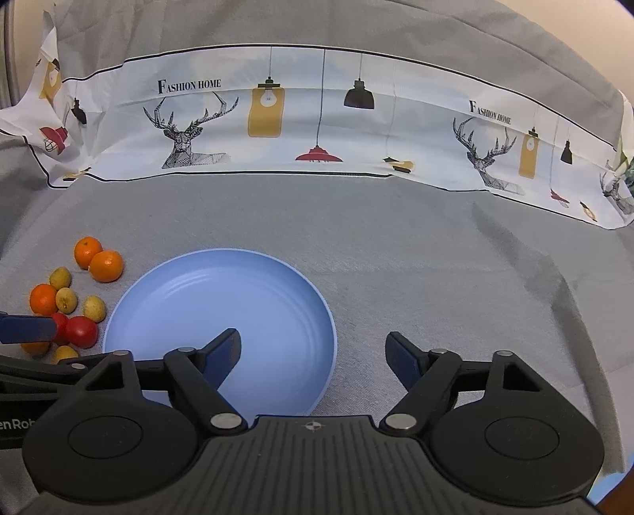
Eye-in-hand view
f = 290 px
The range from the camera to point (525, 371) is 7.4 centimetres.
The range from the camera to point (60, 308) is 22.7 centimetres.
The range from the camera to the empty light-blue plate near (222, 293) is 28.1 centimetres.
